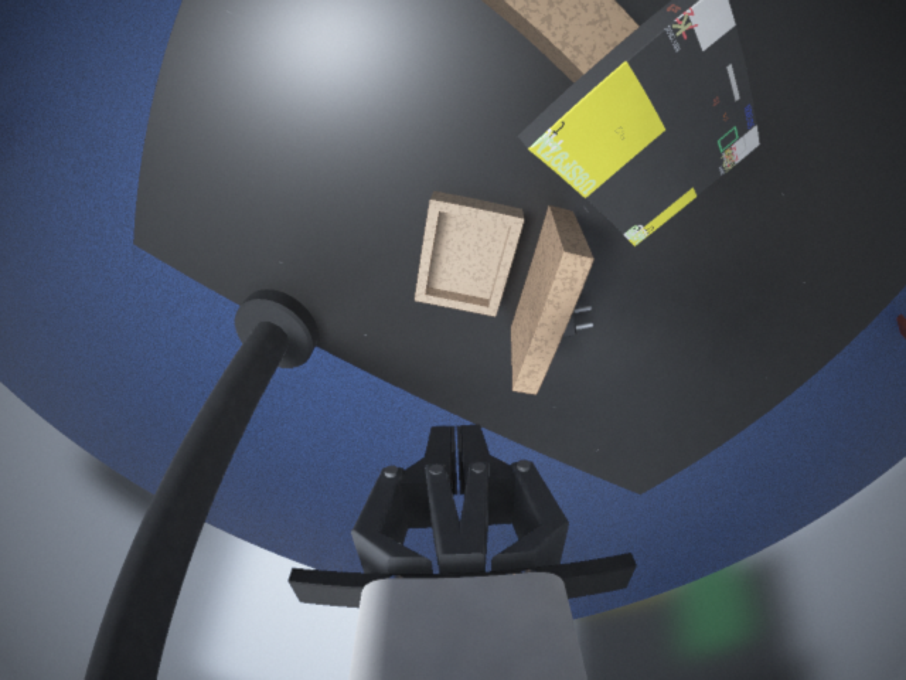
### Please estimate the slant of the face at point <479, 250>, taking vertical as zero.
90 deg.

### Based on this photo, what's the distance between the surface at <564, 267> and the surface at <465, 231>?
9.8cm.

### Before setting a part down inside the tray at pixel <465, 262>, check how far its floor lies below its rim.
1.2cm.

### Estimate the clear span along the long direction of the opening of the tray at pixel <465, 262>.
7.5cm.

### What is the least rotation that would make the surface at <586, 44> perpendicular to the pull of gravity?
0 deg.

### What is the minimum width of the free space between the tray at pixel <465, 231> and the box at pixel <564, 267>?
1.9cm.

